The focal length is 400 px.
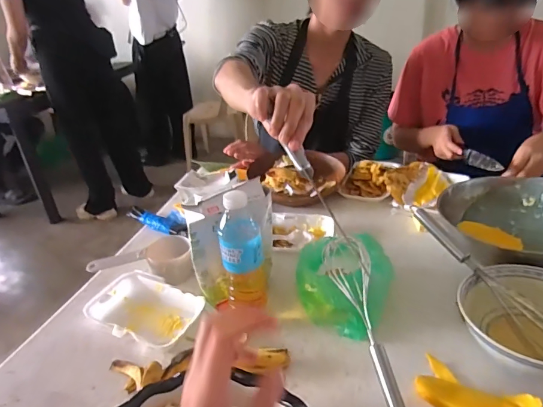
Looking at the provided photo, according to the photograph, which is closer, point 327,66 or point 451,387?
point 451,387

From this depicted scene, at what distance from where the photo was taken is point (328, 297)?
590 mm

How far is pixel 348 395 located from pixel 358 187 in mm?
524

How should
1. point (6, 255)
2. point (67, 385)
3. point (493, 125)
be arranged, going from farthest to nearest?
point (6, 255), point (493, 125), point (67, 385)

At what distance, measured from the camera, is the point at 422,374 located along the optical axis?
50.3 centimetres

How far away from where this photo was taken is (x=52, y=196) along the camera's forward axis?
91.01 inches

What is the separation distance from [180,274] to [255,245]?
0.215 meters

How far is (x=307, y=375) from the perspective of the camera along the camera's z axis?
1.730 ft

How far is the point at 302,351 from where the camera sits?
0.561 meters

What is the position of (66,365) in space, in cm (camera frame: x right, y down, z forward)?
(-29.3, 23.2, 57.0)

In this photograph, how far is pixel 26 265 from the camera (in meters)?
2.153

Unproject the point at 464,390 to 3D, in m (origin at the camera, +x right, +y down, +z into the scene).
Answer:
(0.220, 0.214, 0.460)

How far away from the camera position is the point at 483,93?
1094 millimetres

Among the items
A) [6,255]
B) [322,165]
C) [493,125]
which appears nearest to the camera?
[322,165]

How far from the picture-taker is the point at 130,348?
23.10 inches

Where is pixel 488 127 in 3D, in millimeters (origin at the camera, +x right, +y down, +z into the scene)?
(598, -211, 1113)

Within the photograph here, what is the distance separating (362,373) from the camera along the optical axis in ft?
1.707

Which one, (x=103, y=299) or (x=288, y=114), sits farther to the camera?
(x=103, y=299)

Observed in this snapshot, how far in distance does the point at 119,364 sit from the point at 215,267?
0.189 m

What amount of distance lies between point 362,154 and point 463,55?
37.3 centimetres

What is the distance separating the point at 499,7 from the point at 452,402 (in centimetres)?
80.2

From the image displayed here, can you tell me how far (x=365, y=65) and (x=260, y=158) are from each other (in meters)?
0.398
